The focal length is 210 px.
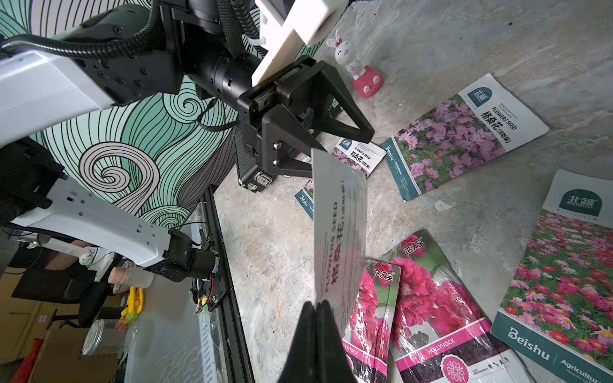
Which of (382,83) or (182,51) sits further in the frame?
(382,83)

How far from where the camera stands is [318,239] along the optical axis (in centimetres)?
9.2

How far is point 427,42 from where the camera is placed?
40.2 centimetres

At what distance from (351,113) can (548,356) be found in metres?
0.267

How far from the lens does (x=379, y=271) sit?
29.0 cm

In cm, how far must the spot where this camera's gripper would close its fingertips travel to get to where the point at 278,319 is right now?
32.0

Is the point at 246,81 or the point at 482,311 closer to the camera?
the point at 246,81

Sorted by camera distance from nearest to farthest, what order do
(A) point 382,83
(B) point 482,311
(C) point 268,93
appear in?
(C) point 268,93
(B) point 482,311
(A) point 382,83

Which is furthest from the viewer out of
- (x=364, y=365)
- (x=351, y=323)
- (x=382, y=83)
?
(x=382, y=83)

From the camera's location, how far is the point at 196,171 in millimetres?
714

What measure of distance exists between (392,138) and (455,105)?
0.319 feet

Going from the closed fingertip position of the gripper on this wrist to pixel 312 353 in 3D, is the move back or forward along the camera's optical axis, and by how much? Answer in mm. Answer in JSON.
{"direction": "back", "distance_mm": 29}

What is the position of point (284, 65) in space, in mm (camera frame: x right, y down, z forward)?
(-24, -102, 191)

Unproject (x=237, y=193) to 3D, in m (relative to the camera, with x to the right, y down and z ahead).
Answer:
(-0.212, 0.012, 0.611)

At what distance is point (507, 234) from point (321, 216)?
25.2cm

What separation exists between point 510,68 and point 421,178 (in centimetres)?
18.2

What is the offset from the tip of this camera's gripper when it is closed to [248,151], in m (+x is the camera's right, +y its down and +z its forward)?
(-0.066, -0.087, 0.126)

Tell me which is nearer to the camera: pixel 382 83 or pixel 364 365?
pixel 364 365

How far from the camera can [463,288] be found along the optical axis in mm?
235

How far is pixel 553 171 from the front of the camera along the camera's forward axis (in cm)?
22.9

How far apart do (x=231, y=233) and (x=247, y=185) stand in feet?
0.451

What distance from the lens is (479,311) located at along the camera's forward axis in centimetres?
22.1

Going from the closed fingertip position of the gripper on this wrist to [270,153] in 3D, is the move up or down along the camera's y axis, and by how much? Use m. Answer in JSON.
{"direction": "up", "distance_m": 0.083}

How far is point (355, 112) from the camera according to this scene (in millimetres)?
220

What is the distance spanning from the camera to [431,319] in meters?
0.241

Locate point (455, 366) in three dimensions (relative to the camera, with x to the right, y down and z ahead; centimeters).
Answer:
(14.5, 16.7, 21.7)

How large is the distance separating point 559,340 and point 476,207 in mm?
127
